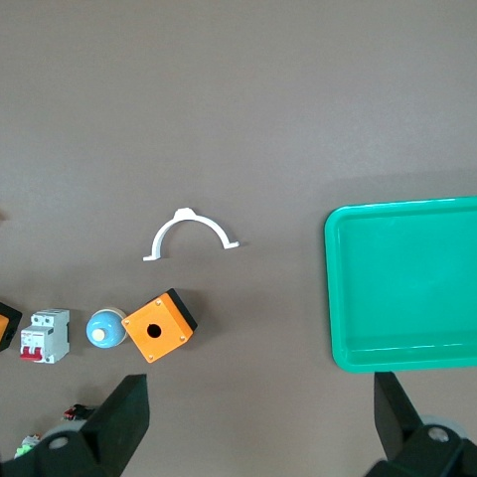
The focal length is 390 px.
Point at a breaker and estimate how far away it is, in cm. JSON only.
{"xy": [44, 338], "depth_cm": 57.6}
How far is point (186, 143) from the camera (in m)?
0.597
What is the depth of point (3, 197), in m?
0.616
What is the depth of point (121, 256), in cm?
62.2
